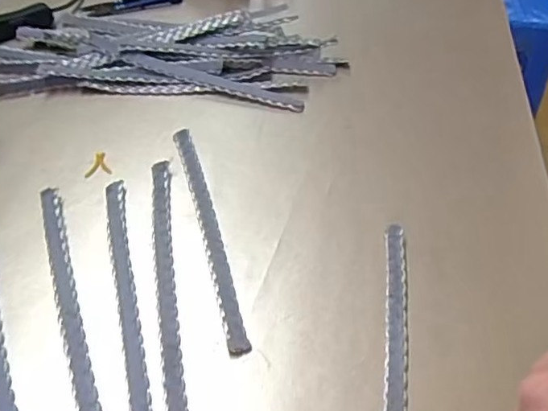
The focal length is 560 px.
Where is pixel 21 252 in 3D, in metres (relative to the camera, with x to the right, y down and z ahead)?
(-0.164, 0.030, 0.367)

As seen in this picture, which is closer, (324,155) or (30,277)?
(30,277)

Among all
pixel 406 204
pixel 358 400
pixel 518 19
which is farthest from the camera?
pixel 518 19

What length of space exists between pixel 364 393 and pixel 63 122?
1.018 feet

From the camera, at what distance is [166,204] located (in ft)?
1.281

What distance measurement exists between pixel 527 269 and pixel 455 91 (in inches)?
7.88

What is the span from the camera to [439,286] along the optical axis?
35.6 cm

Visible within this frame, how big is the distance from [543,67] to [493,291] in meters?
0.917

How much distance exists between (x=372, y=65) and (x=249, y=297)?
0.268 metres

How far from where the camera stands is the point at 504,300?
0.350m

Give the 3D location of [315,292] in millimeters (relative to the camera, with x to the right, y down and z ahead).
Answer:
(26, 54, 350)

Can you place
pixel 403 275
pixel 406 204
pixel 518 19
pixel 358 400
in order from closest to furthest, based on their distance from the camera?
pixel 358 400, pixel 403 275, pixel 406 204, pixel 518 19

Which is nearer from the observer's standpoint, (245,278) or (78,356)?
(78,356)

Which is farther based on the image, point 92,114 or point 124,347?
point 92,114

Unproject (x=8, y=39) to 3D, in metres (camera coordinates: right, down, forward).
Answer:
(-0.242, -0.152, 0.518)

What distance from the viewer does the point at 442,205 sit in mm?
405

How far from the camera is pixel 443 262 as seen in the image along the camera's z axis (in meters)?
0.368

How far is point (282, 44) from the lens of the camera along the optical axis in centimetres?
49.8

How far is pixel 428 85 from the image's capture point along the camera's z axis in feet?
1.654

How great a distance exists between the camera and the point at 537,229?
38.4 cm

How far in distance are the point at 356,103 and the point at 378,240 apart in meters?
0.152

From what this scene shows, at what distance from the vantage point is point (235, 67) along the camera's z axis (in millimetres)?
491

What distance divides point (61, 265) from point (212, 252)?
3.74 inches
